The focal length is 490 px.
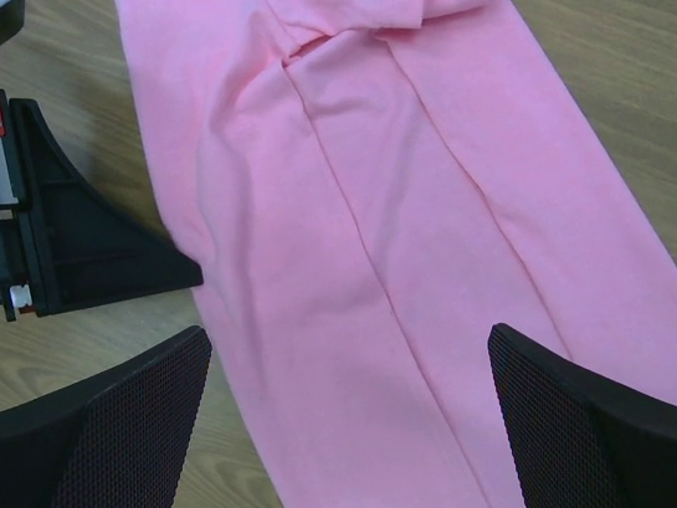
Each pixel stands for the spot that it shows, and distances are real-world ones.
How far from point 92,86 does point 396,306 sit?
227 mm

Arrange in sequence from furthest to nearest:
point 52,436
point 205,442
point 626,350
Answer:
point 205,442 → point 626,350 → point 52,436

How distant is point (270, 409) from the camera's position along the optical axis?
0.28 m

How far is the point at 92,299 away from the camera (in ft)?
0.81

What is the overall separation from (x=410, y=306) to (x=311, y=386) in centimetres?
7.4

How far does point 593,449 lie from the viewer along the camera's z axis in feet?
0.26

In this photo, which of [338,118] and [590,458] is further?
[338,118]

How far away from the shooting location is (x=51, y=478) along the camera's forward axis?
0.255 feet

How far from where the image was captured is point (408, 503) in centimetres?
27.4

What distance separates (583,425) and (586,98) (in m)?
0.25

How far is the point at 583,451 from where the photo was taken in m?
0.08

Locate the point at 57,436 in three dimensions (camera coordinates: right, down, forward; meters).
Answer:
(-0.045, 0.029, 0.080)

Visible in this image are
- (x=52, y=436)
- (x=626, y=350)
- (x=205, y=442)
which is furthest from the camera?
(x=205, y=442)

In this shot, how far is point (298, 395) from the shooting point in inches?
11.16

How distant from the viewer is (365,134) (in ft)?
0.95

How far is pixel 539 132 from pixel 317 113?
5.09 inches

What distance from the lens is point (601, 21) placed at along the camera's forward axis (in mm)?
278

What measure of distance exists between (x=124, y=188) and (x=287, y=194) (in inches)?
3.96

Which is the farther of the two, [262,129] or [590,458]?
[262,129]

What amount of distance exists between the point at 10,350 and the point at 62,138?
0.13m

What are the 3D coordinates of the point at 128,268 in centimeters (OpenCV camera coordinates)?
(-11.0, 0.8, 26.3)

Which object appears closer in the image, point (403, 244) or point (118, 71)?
point (403, 244)

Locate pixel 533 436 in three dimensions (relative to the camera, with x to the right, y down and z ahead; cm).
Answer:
(4.5, 4.2, 10.9)
